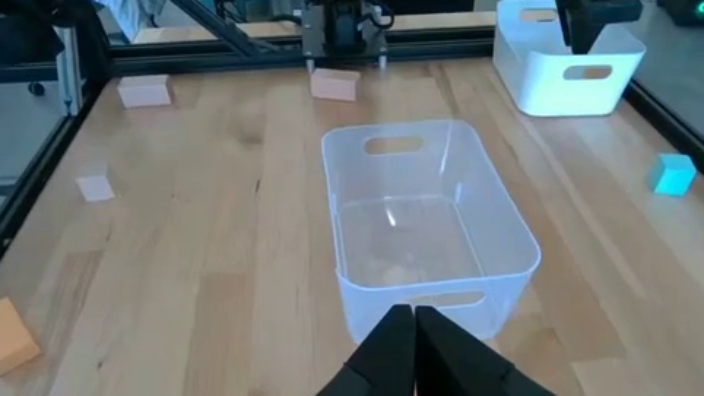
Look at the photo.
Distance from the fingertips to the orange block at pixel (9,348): 36.2 cm.
